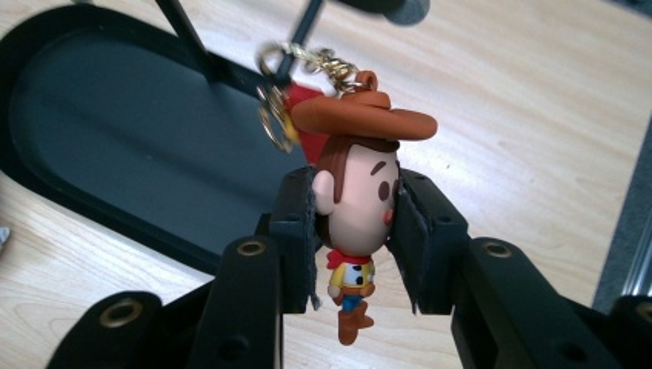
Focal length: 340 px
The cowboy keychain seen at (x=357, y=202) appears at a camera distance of 0.091 m.
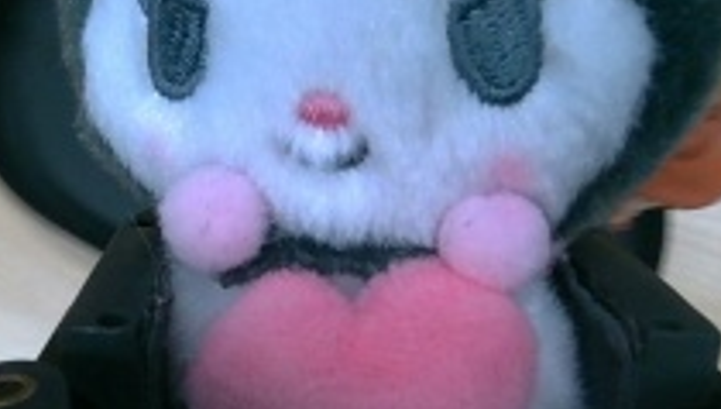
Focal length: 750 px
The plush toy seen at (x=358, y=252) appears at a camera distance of 0.072 m.
